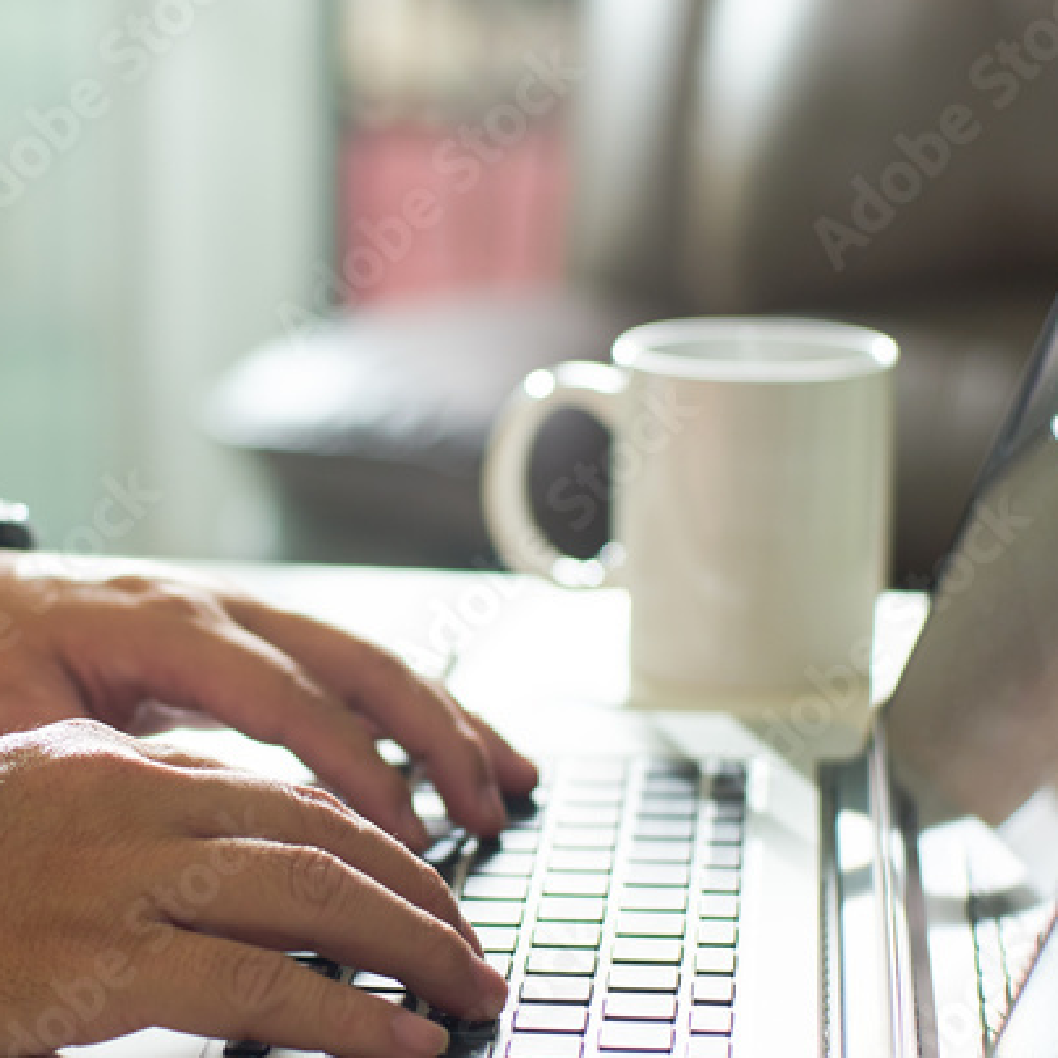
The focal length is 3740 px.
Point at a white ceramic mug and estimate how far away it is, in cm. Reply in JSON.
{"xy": [721, 504], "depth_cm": 95.6}
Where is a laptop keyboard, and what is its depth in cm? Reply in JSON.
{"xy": [569, 967], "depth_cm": 75.4}
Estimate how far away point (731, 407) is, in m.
0.947
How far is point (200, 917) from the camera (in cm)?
71.7
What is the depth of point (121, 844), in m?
0.723
